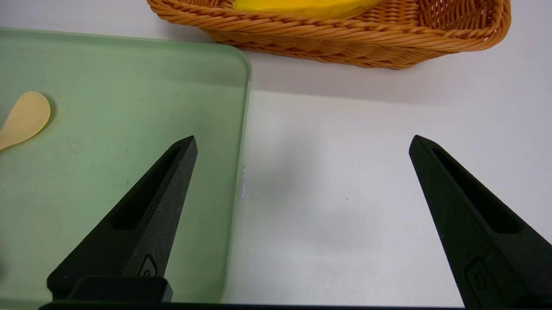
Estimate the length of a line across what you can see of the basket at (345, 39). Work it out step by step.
True size ≈ 25.5 cm
Edges: (208, 34), (506, 34)
Size in the image = 506 - 208 = 298 px
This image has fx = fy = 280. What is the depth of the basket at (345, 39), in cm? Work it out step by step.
Distance = focal length × true size / size in the image = 280 × 25.5 / 298 = 24.0 cm
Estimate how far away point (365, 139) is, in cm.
28.5
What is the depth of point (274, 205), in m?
0.266
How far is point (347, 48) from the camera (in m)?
0.265
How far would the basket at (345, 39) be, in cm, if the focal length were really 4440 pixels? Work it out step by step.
Distance = focal length × true size / size in the image = 4440 × 25.5 / 298 = 379.9 cm
